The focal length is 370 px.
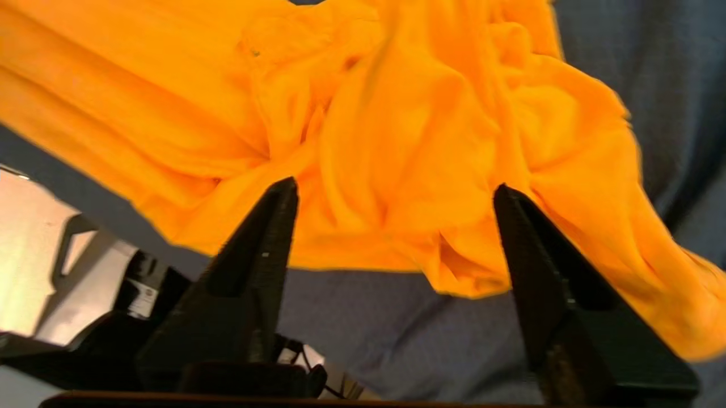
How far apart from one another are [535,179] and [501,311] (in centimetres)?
8.9

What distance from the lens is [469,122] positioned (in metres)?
0.18

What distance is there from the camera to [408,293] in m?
0.24

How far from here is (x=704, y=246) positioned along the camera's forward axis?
199 mm

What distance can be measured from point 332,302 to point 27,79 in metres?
0.24

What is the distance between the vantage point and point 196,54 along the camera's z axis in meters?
0.21

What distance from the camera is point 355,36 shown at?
19.4cm

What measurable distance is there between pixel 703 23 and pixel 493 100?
0.11 metres

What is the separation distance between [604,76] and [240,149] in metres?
0.21

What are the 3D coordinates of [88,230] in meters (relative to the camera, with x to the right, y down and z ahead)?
(-0.499, 0.042, 0.657)

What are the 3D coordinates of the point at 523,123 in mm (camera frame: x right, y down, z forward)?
(79, -42, 182)

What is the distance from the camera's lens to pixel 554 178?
18.4 centimetres

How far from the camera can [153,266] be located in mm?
668

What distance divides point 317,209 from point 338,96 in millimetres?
64

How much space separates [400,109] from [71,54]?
0.660 feet

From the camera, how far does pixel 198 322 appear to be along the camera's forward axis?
0.07 metres

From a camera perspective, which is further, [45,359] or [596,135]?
[45,359]

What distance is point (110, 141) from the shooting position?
23.6 centimetres

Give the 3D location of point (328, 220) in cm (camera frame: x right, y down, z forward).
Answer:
(-2.0, 0.8, 20.8)
